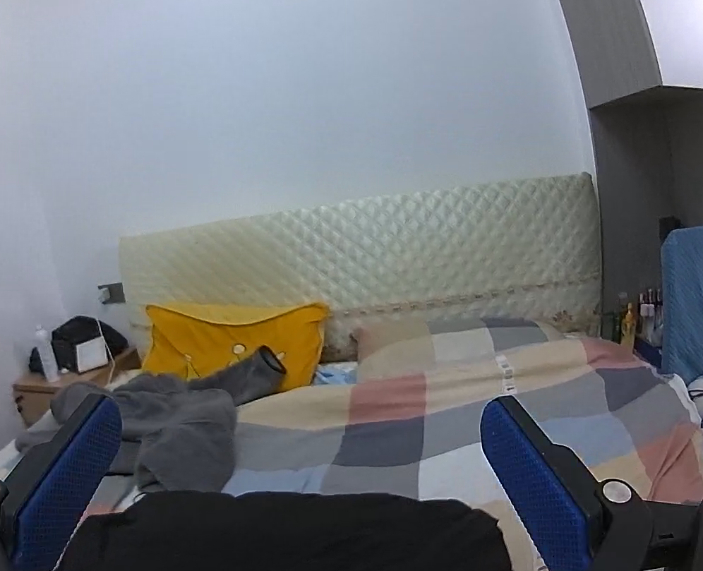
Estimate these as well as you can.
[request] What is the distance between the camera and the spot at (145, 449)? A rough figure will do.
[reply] 78 centimeters
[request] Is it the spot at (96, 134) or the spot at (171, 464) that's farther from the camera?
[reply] the spot at (96, 134)
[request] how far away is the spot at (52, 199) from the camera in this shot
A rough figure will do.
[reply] 155 centimeters
